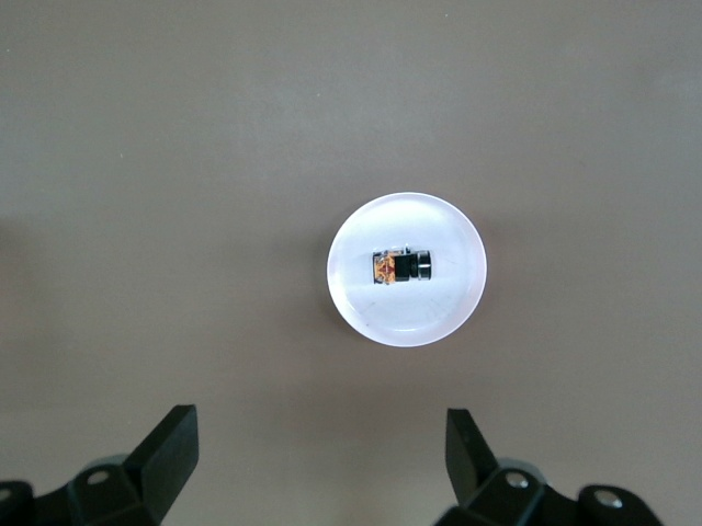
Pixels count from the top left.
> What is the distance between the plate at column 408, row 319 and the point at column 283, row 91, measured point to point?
303 mm
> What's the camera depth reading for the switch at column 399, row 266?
481 mm
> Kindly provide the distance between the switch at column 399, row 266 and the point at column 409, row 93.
194 mm
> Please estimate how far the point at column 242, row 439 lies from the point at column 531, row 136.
526 mm
